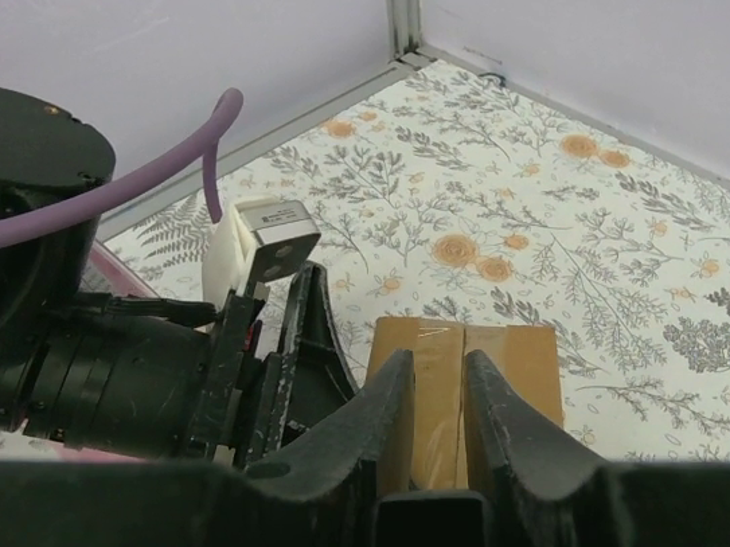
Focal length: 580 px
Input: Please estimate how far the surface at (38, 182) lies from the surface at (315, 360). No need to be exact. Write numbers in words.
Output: Twelve centimetres.
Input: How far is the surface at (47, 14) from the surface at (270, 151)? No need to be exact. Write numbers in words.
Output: Twenty-two centimetres.
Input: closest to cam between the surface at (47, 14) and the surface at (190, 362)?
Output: The surface at (190, 362).
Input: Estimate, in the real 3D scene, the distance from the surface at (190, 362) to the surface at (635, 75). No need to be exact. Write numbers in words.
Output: Fifty-six centimetres.
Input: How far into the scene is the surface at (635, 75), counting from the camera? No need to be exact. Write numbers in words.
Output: Fifty-eight centimetres.
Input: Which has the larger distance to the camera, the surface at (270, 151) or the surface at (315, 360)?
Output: The surface at (270, 151).
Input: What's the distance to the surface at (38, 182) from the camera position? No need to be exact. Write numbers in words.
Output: Eighteen centimetres.
